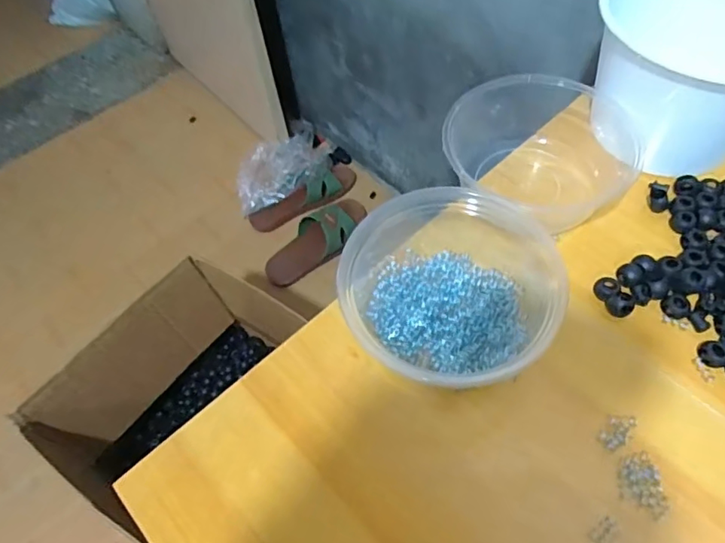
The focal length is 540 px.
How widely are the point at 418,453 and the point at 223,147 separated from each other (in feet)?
3.118

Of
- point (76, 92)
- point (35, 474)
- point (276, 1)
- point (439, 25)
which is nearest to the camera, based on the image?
point (439, 25)

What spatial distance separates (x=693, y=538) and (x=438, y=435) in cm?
15.0

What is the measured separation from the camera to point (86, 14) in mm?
1331

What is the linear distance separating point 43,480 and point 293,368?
0.649 meters

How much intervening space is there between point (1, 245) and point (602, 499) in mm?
1035

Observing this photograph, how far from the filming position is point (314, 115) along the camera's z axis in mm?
1132

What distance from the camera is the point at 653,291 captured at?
0.372 metres

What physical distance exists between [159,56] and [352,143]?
60.8cm

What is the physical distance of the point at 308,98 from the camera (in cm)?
111.1

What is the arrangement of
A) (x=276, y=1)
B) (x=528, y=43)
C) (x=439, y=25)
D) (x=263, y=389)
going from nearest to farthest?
(x=263, y=389) → (x=528, y=43) → (x=439, y=25) → (x=276, y=1)

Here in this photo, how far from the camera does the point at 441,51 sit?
735 mm

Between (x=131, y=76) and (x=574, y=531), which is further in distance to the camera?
(x=131, y=76)

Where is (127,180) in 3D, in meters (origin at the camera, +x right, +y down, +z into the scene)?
(-0.487, -0.190, 1.123)

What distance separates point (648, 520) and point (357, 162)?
0.923m

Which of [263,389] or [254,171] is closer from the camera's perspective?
[263,389]

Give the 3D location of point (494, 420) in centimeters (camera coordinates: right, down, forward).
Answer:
(8.4, 9.4, 34.0)

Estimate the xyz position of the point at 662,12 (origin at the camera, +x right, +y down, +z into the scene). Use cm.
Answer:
(22.2, -19.2, 38.8)

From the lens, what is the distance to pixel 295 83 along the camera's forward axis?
3.624ft

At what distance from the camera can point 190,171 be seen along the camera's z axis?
1119 millimetres

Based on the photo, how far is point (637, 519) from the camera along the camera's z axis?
30.4 cm

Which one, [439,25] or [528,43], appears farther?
[439,25]

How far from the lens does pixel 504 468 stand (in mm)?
321
